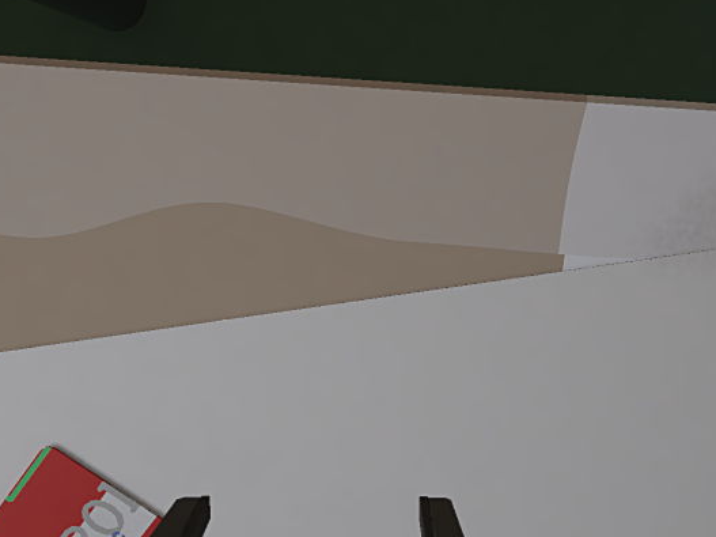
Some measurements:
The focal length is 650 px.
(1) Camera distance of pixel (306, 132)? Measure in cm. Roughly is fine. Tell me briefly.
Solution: Depth: 17 cm.
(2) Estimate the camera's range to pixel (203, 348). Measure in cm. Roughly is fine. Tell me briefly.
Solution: About 18 cm from the camera.
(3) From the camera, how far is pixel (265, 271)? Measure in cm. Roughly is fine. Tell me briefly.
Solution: 18 cm from the camera.
